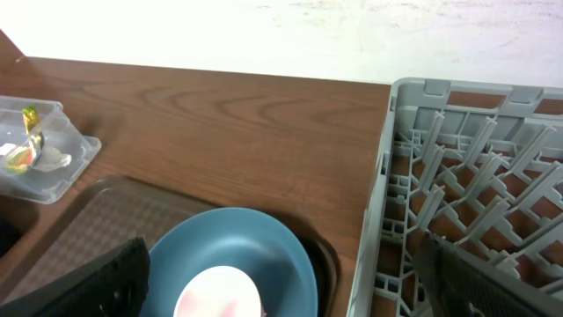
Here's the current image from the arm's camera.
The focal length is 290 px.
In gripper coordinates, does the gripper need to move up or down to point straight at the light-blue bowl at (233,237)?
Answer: down
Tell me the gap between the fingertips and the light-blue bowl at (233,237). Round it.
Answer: 27 cm
